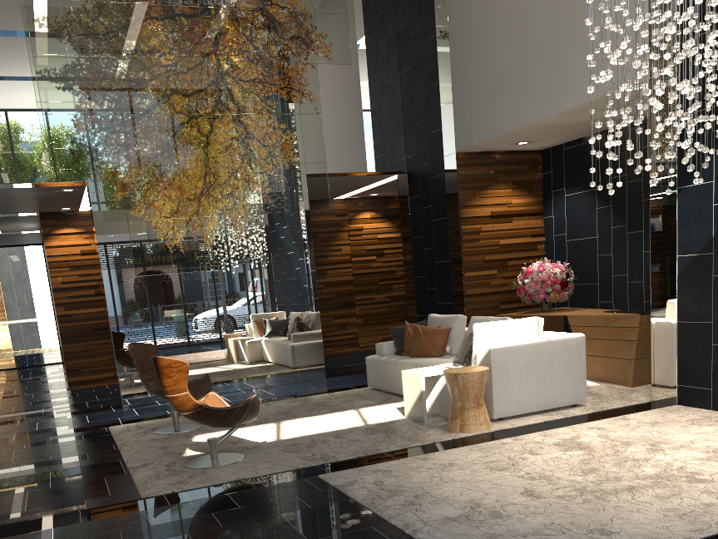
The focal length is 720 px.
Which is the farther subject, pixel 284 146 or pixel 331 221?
pixel 331 221

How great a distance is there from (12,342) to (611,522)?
642 inches

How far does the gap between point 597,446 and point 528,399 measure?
49.9 inches

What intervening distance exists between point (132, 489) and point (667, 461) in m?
3.73

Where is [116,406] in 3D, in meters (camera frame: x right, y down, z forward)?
(-3.19, 1.77, 9.26)

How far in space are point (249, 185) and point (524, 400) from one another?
4377mm

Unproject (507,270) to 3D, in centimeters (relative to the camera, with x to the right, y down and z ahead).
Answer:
(199, 3, 980)

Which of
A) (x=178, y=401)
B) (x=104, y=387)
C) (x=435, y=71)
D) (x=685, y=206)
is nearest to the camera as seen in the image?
(x=178, y=401)

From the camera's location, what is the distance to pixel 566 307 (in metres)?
9.65

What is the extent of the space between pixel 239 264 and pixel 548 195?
4.20 m

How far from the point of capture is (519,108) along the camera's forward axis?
830 centimetres

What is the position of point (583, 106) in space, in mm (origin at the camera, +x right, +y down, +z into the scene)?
(2181, -1540, 7479)

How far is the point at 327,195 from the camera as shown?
932 cm

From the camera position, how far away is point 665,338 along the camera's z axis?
643 cm

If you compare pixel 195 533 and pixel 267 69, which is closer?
pixel 195 533

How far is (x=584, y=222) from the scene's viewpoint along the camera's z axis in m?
9.30

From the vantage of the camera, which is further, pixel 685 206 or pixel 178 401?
pixel 685 206

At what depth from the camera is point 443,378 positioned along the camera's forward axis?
6.50m

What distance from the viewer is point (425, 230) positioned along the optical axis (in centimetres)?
1040

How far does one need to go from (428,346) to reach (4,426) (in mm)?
5162

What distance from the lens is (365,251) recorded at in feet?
44.9

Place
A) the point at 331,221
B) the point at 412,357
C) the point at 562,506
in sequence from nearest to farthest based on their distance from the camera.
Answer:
the point at 562,506, the point at 412,357, the point at 331,221

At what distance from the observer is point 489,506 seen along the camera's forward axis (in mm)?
3937
